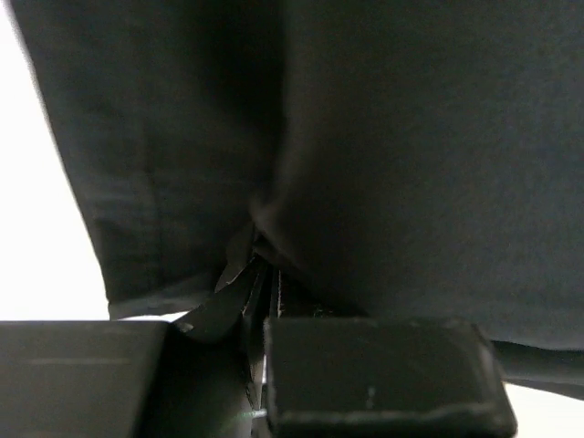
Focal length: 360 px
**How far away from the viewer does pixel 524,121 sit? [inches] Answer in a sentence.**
The depth is 3.9 inches.

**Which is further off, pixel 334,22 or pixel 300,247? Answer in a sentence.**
My answer is pixel 300,247.

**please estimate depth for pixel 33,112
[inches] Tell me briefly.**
About 4.1 inches.

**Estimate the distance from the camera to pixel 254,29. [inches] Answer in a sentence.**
The camera is 3.6 inches from pixel 254,29.

